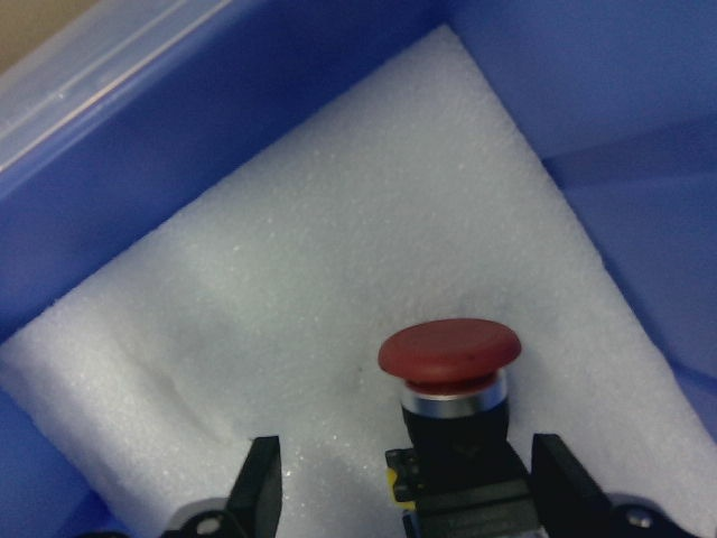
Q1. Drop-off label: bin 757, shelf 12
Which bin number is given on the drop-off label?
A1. Bin 757

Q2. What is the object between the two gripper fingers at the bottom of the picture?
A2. A red push button switch

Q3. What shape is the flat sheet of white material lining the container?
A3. Rectangular

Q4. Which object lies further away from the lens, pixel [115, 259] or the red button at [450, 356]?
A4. Probably pixel [115, 259].

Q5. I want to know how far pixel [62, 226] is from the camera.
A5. It's about 13.1 centimeters away.

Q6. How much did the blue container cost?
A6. The photo doesn't show what the blue container cost, so I can't tell.

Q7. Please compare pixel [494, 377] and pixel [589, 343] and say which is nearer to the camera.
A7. Pixel [494, 377] is closer to the camera.

